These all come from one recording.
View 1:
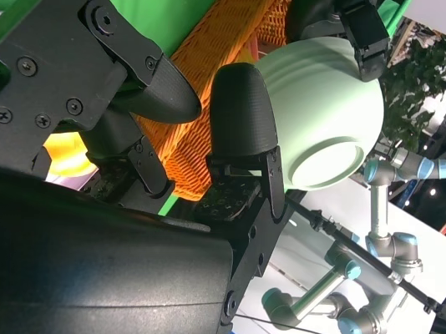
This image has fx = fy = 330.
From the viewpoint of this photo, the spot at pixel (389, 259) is 1.53 m away.
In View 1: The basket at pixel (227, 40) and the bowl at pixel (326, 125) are 0.14 m apart.
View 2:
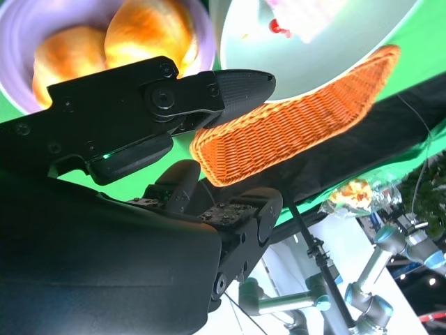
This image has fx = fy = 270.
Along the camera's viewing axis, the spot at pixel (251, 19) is 0.29 m out.
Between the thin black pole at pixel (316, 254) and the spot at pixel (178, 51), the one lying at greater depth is the thin black pole at pixel (316, 254).
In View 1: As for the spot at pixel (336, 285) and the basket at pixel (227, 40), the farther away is the spot at pixel (336, 285).
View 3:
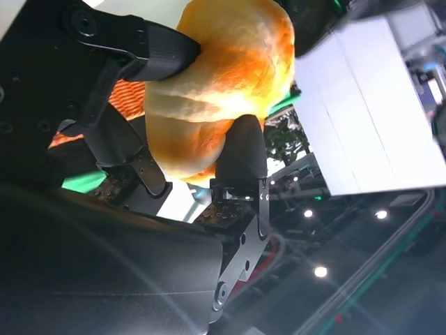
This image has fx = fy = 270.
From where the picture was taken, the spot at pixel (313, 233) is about 4.71 m away.
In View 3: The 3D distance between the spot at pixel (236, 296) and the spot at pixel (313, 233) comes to 1.71 m.
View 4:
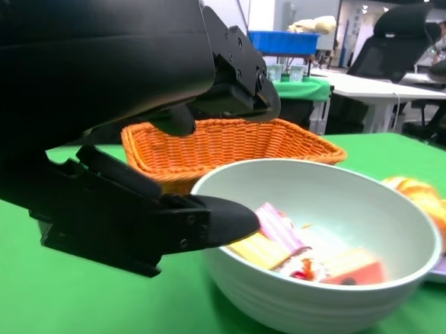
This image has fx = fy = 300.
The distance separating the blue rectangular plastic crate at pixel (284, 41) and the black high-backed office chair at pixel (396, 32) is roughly 1.21 m.
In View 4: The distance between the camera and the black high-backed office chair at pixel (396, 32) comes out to 1.84 m.
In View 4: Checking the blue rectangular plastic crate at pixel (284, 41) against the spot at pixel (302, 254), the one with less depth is the spot at pixel (302, 254).
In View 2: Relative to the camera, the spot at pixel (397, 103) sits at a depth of 0.97 m.
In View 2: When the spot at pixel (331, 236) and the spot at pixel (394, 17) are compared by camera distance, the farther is the spot at pixel (331, 236).
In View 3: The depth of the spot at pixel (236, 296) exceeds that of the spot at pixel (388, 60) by 2.01 m.
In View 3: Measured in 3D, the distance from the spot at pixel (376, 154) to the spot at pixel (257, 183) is 2.63 m.
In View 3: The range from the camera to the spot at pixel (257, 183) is 0.11 m.
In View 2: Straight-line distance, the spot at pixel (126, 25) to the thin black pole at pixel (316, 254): 0.79 m.
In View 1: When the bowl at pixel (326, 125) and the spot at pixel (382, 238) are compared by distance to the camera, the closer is the bowl at pixel (326, 125).
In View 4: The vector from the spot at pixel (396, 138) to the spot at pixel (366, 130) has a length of 0.66 m.
